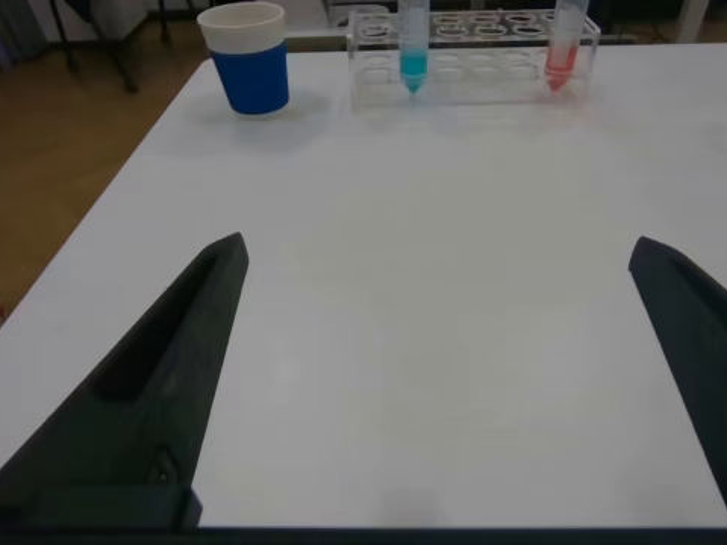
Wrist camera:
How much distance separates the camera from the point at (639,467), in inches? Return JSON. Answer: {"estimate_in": 8.6}
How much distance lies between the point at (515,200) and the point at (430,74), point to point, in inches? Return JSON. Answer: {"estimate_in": 8.5}
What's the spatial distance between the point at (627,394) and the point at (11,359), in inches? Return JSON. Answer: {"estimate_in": 13.6}
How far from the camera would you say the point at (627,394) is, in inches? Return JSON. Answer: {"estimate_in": 9.7}
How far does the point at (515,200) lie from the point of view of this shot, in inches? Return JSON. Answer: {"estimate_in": 14.7}
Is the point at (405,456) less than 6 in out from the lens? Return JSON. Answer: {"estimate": false}
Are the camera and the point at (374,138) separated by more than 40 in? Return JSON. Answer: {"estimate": false}
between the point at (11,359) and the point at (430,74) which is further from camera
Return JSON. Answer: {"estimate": "point at (430,74)"}
